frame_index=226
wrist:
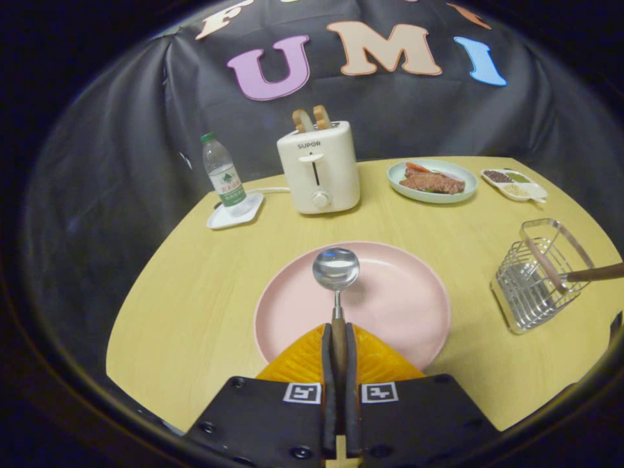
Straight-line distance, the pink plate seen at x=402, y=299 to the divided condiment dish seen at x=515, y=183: 45.4 centimetres.
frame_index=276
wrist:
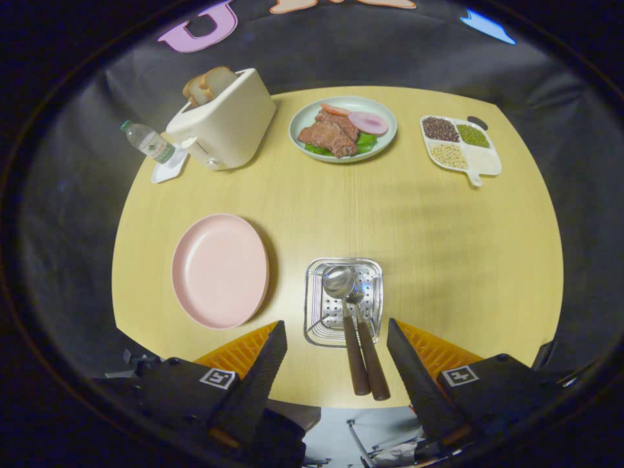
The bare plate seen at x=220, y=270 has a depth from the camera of 34.5 centimetres.
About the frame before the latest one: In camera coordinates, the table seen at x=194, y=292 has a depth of 31.4 centimetres.
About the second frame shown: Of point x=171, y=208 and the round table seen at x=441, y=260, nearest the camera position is the round table seen at x=441, y=260.
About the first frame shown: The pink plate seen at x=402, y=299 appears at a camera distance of 21.3 centimetres.
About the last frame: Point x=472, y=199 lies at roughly 28.1 centimetres from the camera.
